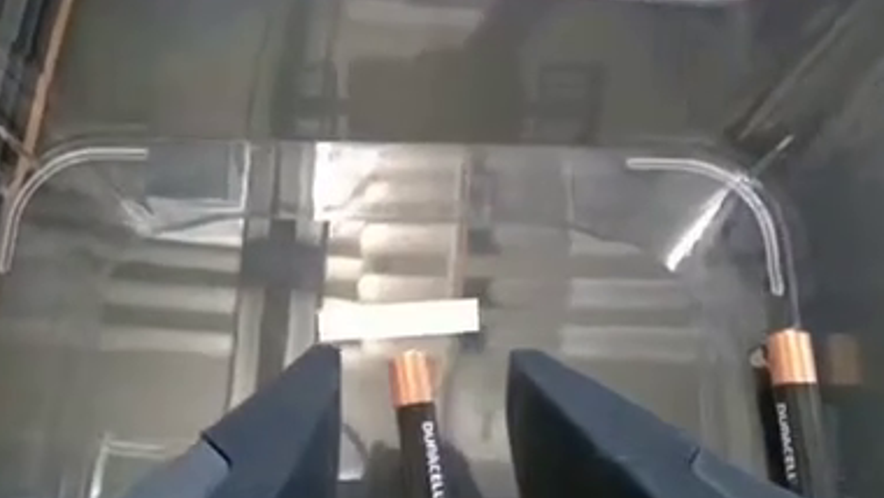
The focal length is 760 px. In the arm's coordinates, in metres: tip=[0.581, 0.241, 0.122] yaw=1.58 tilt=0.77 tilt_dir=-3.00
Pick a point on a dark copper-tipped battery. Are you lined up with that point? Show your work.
Dark copper-tipped battery: pixel (419, 450)
Where the gripper would land if lowered straight down: (449, 481)
Gap right in the image ≈ -0.008 m
Gap up in the image ≈ 0.009 m
Image right, in the arm's axes = (cos(yaw), sin(yaw)) = (cos(1.58), sin(1.58)) = (-0.009, 1.000)
Image up, in the arm's axes = (-sin(yaw), cos(yaw)) = (-1.000, -0.009)
Move = gap right × image right + gap up × image up = -0.008 × (-0.009, 1.000) + 0.009 × (-1.000, -0.009) = (-0.009, -0.008) m
Goal = tip + move = (0.581, 0.241) + (-0.009, -0.008) = (0.572, 0.233) m
Distance to move = √((-0.009)² + (-0.008)²) = 0.012 m
Lined up (within 0.02 m)? 0.012 < 0.02, so yes
